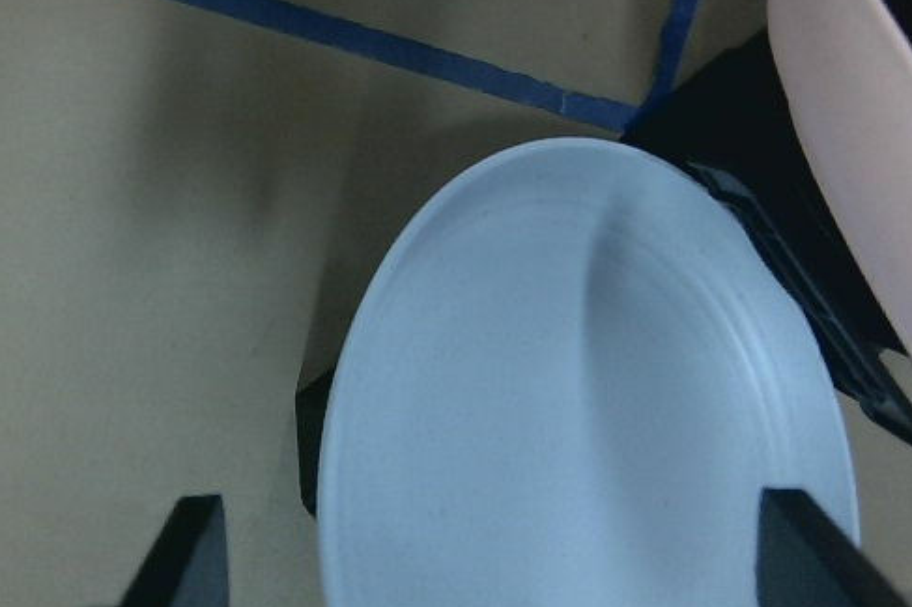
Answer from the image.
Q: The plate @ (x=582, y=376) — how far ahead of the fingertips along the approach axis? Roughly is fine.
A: Around 11 cm.
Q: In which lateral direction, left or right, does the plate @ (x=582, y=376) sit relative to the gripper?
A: Right.
